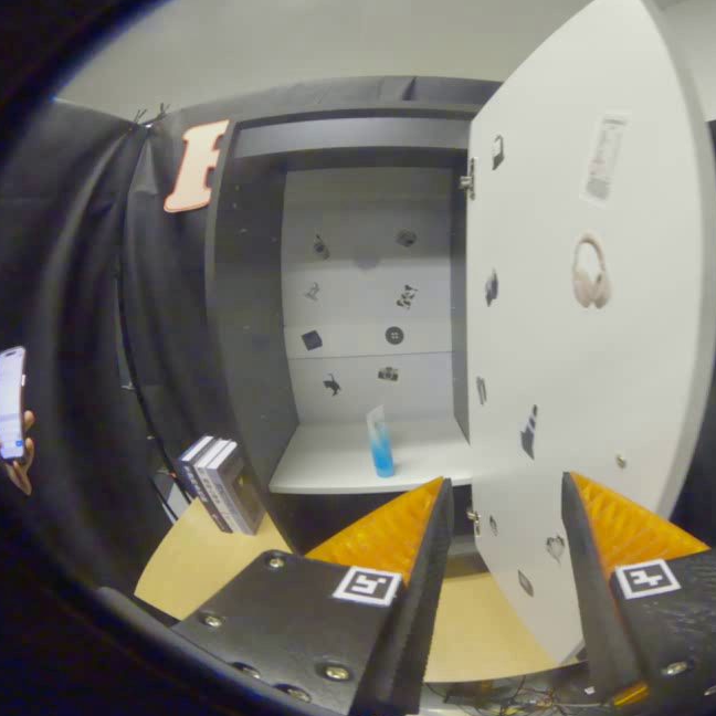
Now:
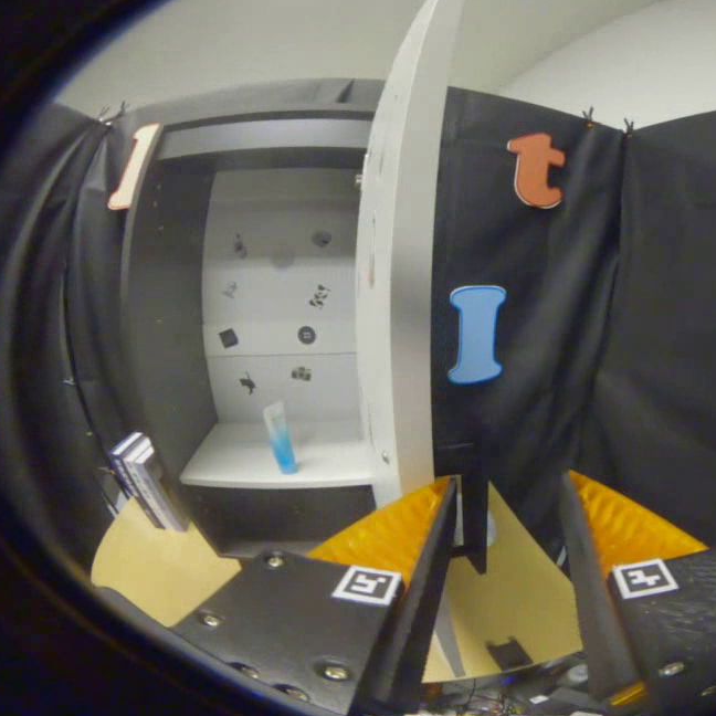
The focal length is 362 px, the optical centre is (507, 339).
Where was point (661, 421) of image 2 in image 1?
out of view
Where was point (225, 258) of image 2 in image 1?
[306, 259]
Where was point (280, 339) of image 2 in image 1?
[366, 340]
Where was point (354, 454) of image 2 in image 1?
[452, 455]
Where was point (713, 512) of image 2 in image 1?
out of view
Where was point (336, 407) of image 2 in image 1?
[424, 406]
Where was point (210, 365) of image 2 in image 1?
[292, 367]
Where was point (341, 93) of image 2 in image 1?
[405, 91]
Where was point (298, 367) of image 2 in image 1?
[385, 367]
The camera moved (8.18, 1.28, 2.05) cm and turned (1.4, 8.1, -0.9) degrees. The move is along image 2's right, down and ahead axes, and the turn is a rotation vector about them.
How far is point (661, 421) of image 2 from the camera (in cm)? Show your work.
In image 1: out of view, so can't triangulate
Depth ≈ 83.1 cm
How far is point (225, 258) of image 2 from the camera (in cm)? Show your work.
In image 1: (306, 259)
Lens distortion: too large to triangulate
Depth ≈ 57.5 cm
